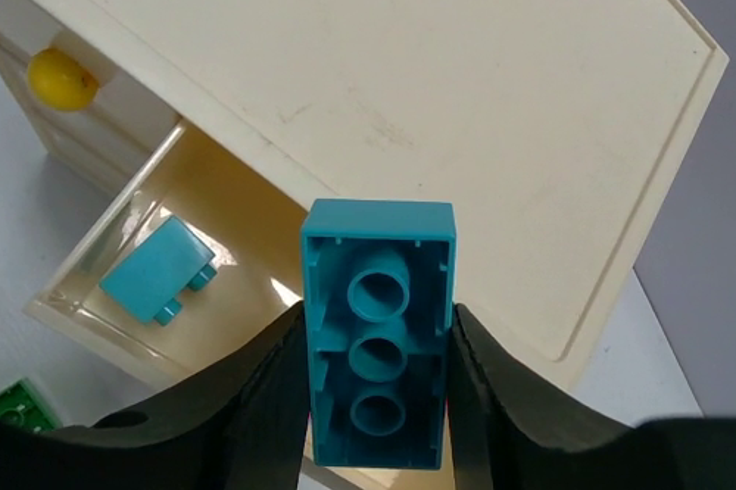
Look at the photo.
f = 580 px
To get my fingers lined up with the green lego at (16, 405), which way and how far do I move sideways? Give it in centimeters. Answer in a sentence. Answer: Measured sideways from the fingers, the position of the green lego at (16, 405) is 20.7 cm left.
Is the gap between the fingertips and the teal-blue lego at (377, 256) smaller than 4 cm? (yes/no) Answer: yes
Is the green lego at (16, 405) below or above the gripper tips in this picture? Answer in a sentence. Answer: The green lego at (16, 405) appears below the gripper tips in the picture.
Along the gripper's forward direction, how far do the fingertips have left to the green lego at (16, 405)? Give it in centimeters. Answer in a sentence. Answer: Ignoring sideways offset, the green lego at (16, 405) is ahead of the fingertips along the gripper's pointing direction by 4.9 cm.
